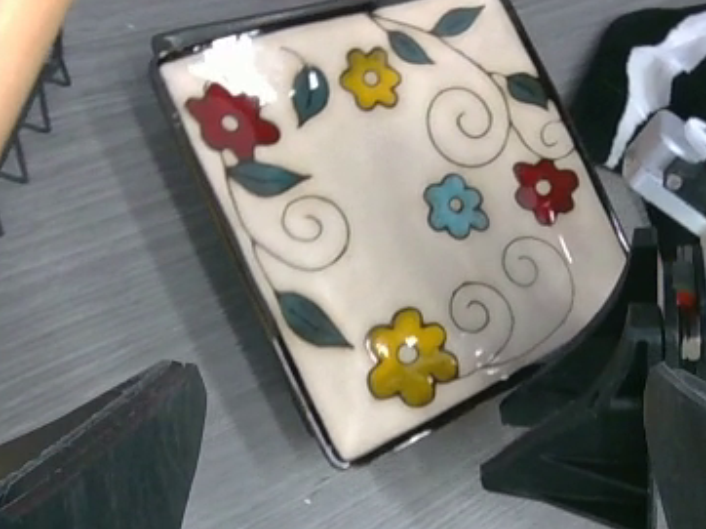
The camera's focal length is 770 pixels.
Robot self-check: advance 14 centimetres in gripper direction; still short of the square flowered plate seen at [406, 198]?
Yes.
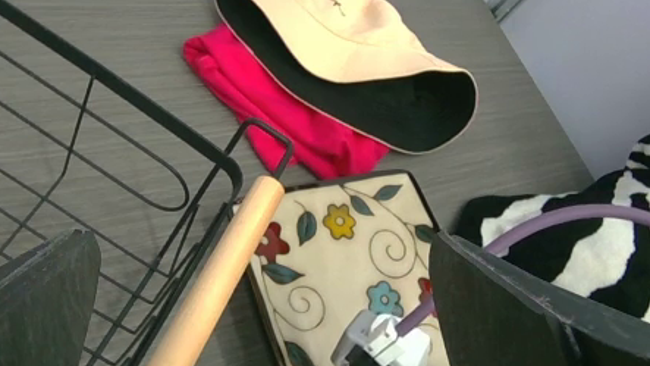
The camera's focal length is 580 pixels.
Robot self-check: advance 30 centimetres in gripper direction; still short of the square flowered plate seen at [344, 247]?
No.
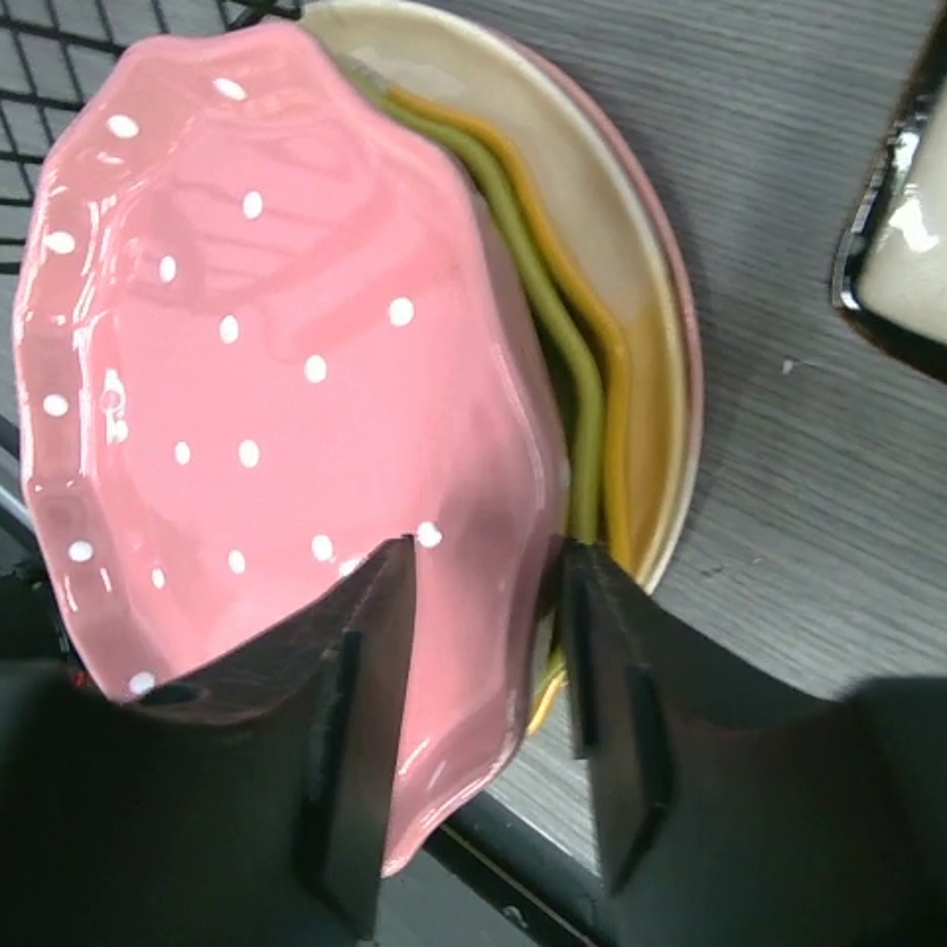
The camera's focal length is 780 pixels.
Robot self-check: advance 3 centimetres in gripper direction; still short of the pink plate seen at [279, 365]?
Yes.
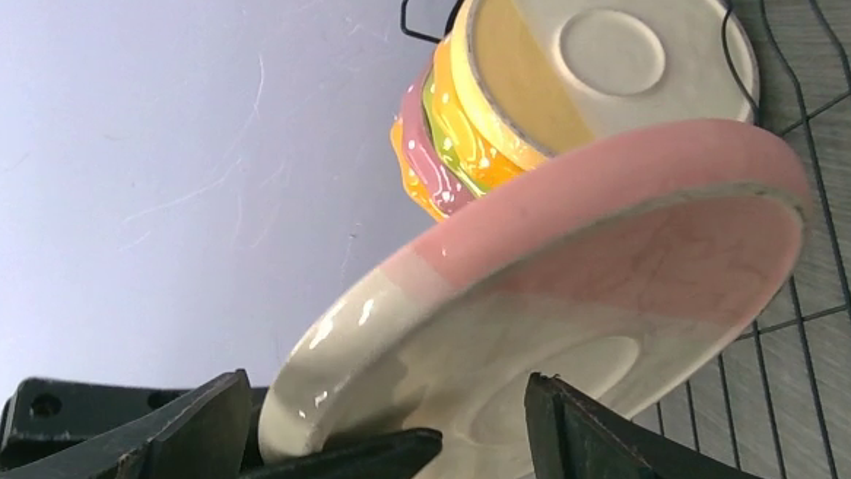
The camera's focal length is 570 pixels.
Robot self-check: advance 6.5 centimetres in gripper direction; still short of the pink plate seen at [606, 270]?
No.
